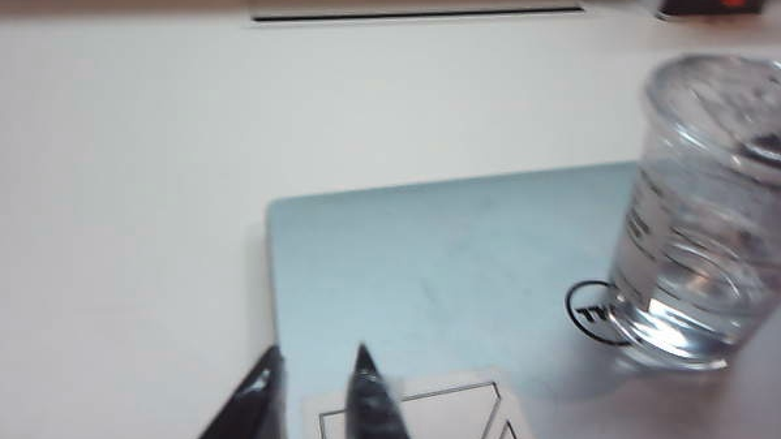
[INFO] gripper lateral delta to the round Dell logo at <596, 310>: 4.6 in right
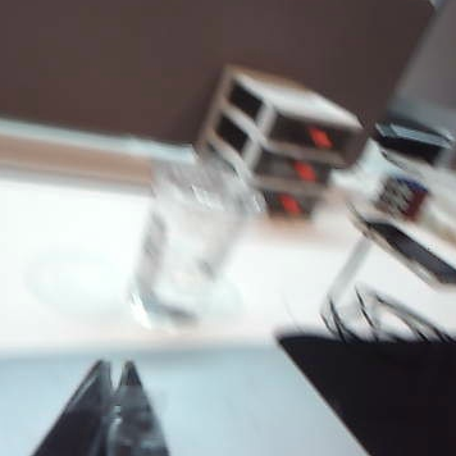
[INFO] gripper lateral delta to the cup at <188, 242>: 0.7 in right
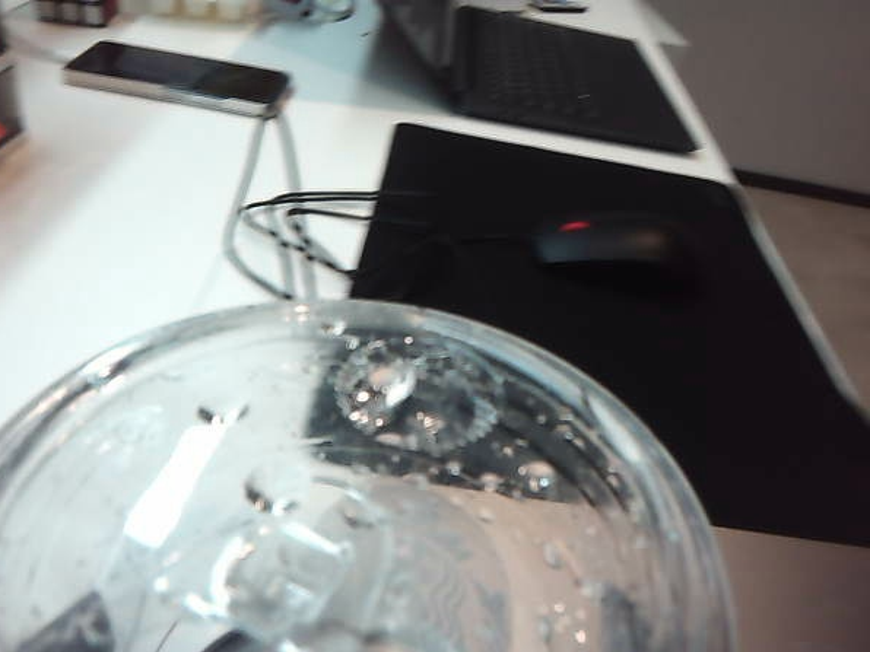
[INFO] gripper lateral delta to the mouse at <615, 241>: 5.0 in right
